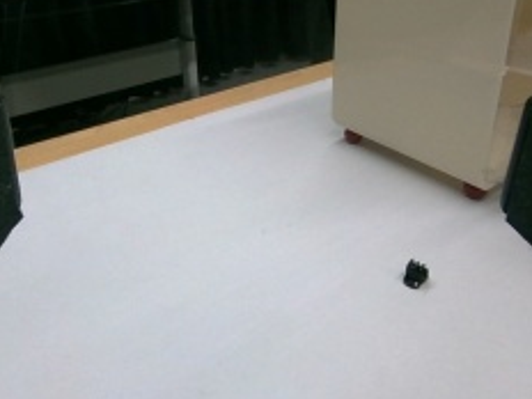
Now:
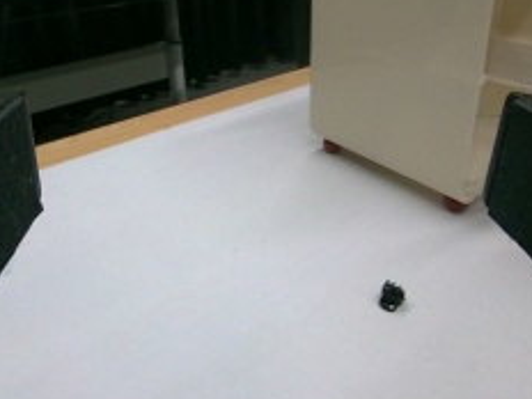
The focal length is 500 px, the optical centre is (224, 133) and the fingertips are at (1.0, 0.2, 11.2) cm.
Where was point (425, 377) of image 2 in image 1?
[449, 347]
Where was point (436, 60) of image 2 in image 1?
[459, 53]
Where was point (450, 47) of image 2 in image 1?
[472, 40]
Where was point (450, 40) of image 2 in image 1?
[472, 33]
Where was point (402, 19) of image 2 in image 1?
[425, 13]
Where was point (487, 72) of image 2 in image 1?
[508, 63]
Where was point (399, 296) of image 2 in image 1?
[423, 274]
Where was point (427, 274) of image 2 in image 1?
[450, 254]
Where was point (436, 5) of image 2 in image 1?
[459, 0]
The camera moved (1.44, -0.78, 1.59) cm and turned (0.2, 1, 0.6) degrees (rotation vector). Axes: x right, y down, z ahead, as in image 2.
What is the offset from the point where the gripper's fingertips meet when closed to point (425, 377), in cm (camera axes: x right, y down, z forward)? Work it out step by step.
Same point in image 1: (449, 347)
Lens distortion: small
Corrected for the turn = (449, 347) rotated by (-0.2, -1, -0.6) degrees = (441, 345)
Parallax in y = 345 − 377 = -32 px
Pixels from centre = 345 − 133 = 212 px
Depth = (focal length × move down − pixels from centre × move ahead) / parallax = (500 × (-0.78) − 212 × 1.59) / (-32) = (-390 − 337.08) / (-32) = -727.08 / (-32) = 22.7 cm
Right of the camera = (x − centre x) × depth / focal length = (425 − 224) × 22.7 / 500 = 9.1 cm
Down from the camera = (y − centre y) × depth / focal length = (377 − 133) × 22.7 / 500 = 11.1 cm
Offset = (right, down, depth) − fingertips = (9.1, 11.1, 22.7) − (1.0, 0.2, 11.2) = (8.1, 10.9, 11.5) cm
Between the fingers? no
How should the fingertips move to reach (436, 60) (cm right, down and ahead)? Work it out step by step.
Same point in image 1: (459, 53)
Lens distortion: small
Corrected for the turn = (459, 53) rotated by (-0.2, -1, -0.6) degrees = (447, 53)
Parallax in x = 447 − 436 = 11 px
Pixels from centre = 447 − 224 = 223 px
Depth = (focal length × move right − pixels from centre × move ahead) / parallax = (500 × 1.44 − 223 × 1.59) / 11 = (720 − 354.57) / 11 = 365.43 / 11 = 33.2 cm
Right of the camera = (x − centre x) × depth / focal length = (436 − 224) × 33.2 / 500 = 14.1 cm
Down from the camera = (y − centre y) × depth / focal length = (60 − 133) × 33.2 / 500 = -4.8 cm
Offset = (right, down, depth) − fingertips = (14.1, -4.8, 33.2) − (1.0, 0.2, 11.2) = (13.1, -5.0, 22.0) cm
Between the fingers? no
